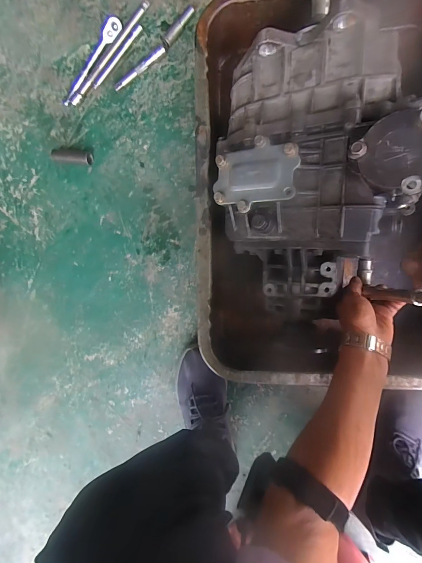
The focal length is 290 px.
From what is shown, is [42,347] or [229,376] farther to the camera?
[42,347]

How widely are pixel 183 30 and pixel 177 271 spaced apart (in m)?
0.469

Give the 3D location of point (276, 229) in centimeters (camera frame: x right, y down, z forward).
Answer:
(9.6, -7.6, 42.4)

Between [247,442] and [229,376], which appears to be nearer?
[229,376]

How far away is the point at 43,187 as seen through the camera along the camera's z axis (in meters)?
0.626

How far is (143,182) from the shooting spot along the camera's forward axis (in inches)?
23.59

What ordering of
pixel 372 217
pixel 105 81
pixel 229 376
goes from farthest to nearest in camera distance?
pixel 105 81
pixel 229 376
pixel 372 217

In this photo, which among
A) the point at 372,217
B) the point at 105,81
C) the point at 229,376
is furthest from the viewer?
the point at 105,81

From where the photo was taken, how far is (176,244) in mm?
595

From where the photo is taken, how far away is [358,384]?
34.0 centimetres

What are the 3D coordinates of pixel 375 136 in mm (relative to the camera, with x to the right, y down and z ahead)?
(176, -154, 310)

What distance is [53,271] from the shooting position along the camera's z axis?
0.630 metres

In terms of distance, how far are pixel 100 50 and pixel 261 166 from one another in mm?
455

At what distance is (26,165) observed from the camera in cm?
62.6

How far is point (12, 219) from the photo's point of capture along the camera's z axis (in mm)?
630

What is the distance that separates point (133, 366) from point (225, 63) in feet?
2.072

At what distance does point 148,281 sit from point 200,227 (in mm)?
189

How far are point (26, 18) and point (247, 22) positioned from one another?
0.473 metres

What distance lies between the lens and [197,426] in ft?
1.732

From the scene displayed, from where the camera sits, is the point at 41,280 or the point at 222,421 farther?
the point at 41,280

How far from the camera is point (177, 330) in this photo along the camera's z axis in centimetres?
60.3

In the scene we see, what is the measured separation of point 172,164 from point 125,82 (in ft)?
0.633

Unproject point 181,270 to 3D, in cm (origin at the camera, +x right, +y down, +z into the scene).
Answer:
(-6.0, -2.2, 59.6)
